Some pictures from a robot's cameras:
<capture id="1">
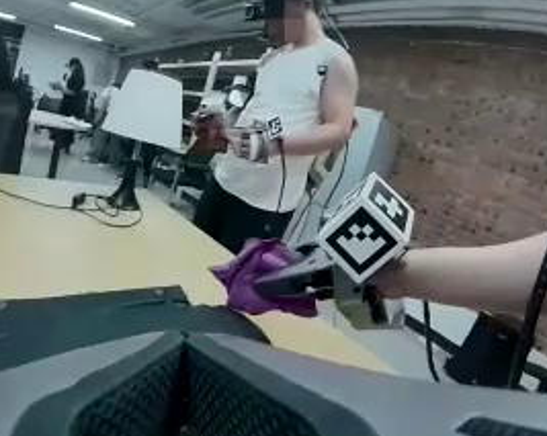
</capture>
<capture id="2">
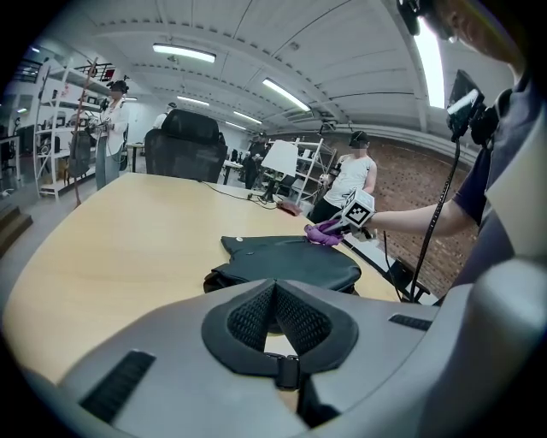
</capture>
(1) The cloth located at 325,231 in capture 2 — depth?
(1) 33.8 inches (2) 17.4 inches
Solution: (2) 17.4 inches
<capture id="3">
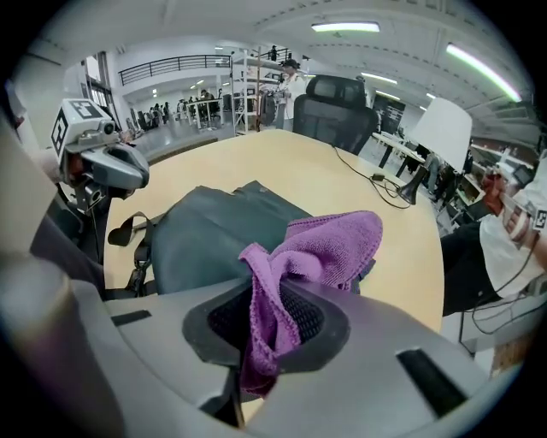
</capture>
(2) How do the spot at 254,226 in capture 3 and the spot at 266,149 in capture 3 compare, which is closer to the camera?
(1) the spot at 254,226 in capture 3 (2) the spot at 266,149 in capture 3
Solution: (1) the spot at 254,226 in capture 3
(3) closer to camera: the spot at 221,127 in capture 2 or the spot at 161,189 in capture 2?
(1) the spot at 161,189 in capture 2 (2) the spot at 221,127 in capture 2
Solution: (1) the spot at 161,189 in capture 2
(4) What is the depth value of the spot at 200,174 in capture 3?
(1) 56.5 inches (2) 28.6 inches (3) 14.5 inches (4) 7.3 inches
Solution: (3) 14.5 inches
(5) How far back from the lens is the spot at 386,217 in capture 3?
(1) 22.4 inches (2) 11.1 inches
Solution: (2) 11.1 inches
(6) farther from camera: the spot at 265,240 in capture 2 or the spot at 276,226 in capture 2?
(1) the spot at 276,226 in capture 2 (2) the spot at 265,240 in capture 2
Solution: (1) the spot at 276,226 in capture 2
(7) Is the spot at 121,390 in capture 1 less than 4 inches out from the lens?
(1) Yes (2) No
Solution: (1) Yes
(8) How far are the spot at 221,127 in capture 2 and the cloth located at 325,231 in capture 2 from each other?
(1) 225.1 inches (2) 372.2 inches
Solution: (1) 225.1 inches
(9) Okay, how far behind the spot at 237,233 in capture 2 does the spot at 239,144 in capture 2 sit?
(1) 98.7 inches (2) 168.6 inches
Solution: (2) 168.6 inches
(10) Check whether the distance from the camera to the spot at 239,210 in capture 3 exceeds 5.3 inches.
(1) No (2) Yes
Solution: (2) Yes
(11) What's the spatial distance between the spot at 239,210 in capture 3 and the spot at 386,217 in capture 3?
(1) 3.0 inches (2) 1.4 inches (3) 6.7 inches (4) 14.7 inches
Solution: (4) 14.7 inches
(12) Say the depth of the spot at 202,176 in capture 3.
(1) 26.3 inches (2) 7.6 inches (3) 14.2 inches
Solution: (3) 14.2 inches
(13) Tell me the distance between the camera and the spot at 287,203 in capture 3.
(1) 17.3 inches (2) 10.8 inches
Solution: (2) 10.8 inches
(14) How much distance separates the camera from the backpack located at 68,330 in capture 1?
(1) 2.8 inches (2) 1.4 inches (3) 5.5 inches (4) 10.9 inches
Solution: (4) 10.9 inches
